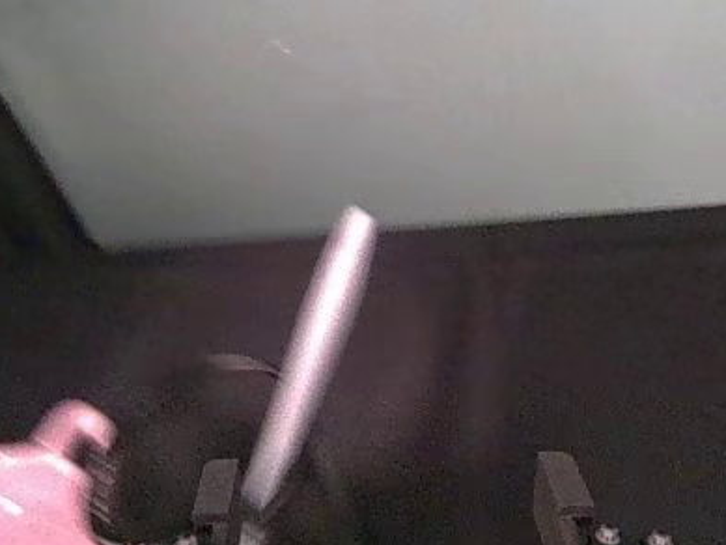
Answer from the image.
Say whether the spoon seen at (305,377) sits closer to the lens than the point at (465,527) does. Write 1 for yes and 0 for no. 1
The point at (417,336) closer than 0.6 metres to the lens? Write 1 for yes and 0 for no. 1
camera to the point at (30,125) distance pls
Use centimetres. 97.6 centimetres
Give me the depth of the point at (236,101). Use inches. 33.9 inches
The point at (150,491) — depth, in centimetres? 30.9 centimetres
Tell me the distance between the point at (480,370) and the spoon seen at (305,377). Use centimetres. 18.0 centimetres
